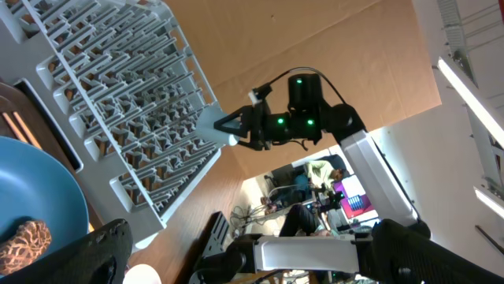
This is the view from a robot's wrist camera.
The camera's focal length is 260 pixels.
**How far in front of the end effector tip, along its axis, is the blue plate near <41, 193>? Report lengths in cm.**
Estimated 20.4 centimetres.

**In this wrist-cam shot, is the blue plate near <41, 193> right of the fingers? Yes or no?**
no

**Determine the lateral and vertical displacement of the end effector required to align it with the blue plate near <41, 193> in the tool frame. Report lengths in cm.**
The gripper should go 28.6 centimetres to the left and 14.0 centimetres down.

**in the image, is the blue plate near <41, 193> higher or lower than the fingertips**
In the image, the blue plate near <41, 193> appears higher than the fingertips.

